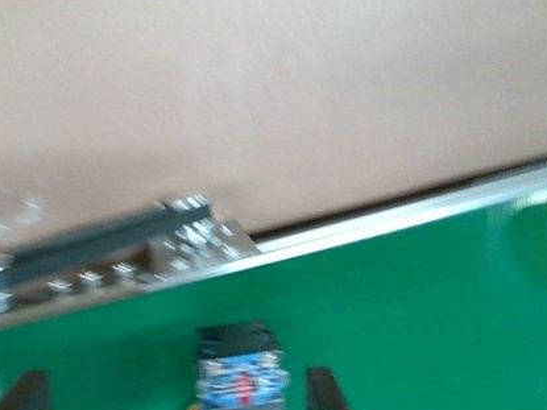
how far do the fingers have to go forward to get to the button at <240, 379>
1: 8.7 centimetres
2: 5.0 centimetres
2
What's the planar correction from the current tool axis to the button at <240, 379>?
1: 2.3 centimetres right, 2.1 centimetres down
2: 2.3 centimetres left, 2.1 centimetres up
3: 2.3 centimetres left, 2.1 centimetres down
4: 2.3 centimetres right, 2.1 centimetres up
1
